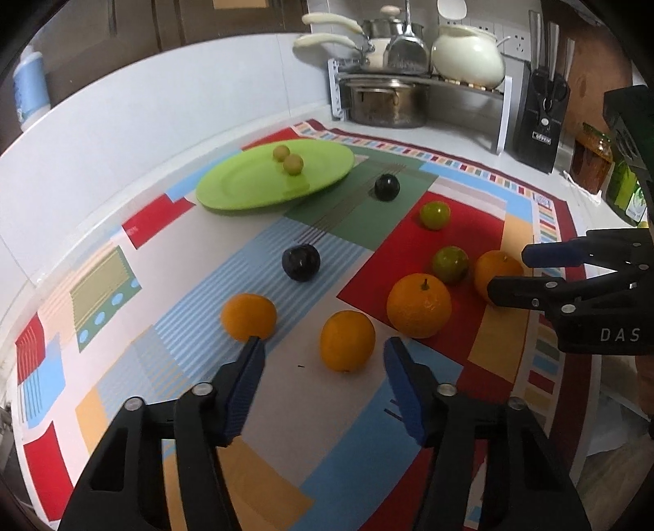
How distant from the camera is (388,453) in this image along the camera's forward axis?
10.4cm

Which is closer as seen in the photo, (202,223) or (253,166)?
(202,223)

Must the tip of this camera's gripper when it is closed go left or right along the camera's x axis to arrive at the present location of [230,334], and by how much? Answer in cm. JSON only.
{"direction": "left", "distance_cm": 5.6}

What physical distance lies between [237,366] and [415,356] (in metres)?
0.10

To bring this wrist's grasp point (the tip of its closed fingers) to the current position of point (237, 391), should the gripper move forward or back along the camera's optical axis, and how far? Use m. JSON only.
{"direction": "back", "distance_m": 0.056}

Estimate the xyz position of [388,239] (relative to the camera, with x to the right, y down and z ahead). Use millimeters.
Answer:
(56, -32, 212)

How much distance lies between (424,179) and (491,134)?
435 millimetres

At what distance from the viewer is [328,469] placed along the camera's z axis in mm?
101

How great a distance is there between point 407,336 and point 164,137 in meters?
0.42

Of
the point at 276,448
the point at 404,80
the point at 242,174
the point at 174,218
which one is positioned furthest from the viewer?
the point at 404,80

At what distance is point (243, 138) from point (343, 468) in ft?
1.57

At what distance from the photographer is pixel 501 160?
346 mm

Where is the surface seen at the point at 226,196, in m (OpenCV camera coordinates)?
(-0.120, -0.099, 0.282)

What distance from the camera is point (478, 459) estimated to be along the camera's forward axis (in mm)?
89

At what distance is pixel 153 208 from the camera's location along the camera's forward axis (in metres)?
0.30

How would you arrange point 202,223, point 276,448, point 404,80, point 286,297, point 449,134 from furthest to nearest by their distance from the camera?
point 449,134 → point 404,80 → point 202,223 → point 286,297 → point 276,448

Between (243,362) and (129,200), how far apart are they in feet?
1.15

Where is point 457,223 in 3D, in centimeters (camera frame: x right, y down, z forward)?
(13.3, -5.3, 22.1)

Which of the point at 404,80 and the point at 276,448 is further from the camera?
the point at 404,80

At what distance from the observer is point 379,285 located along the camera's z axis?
179 millimetres

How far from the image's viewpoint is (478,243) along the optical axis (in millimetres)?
200

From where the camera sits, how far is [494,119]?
43.4 cm

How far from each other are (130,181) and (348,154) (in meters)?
0.33

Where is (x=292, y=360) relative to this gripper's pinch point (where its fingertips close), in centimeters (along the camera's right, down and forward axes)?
(-1.9, 1.6, 1.7)

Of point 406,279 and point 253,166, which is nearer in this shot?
point 406,279

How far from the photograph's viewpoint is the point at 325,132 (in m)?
0.45

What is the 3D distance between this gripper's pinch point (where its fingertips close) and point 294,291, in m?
0.06
